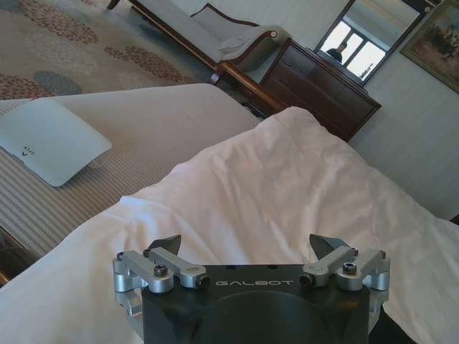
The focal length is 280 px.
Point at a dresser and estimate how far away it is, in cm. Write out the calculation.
Location: (300, 78)
Edges: (274, 61), (365, 122)
Apparent size = sqrt((365 - 274)**2 + (122 - 61)**2) = 110 px
Real size ~ 108.8 cm
Distance = focal length * real size / apparent size = 280 * 108.8 / 110 = 276.9 cm
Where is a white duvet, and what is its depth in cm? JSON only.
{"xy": [246, 202], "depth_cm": 52.8}
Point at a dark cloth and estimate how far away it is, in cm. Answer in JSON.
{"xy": [333, 53], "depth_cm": 303.6}
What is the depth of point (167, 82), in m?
2.44
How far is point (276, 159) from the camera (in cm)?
77.3
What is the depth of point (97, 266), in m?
0.27
